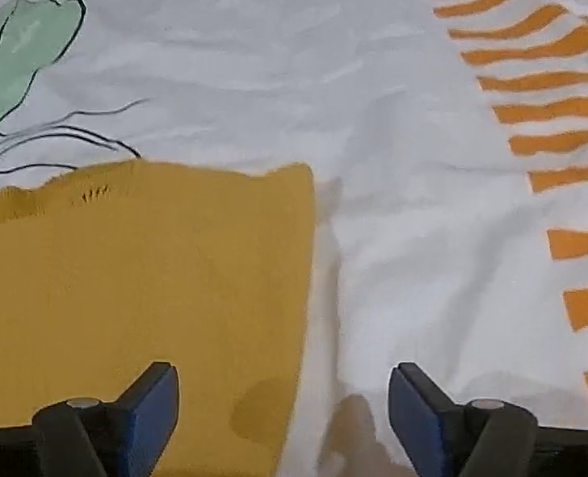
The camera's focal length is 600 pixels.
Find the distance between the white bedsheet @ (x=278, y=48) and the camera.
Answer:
The white bedsheet @ (x=278, y=48) sits about 352 millimetres away.
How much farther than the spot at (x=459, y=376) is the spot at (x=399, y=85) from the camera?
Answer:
Close to 119 millimetres.
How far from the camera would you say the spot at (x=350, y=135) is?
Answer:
It's roughly 278 millimetres from the lens.
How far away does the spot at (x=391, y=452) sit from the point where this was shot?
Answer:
168 millimetres from the camera.
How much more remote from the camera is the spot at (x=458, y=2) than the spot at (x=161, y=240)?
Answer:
Around 121 millimetres deeper.
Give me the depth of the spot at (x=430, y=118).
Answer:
It's roughly 277 millimetres from the lens.
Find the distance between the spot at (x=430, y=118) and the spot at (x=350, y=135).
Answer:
About 39 millimetres.
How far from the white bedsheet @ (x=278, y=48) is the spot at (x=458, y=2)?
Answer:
Roughly 121 millimetres.
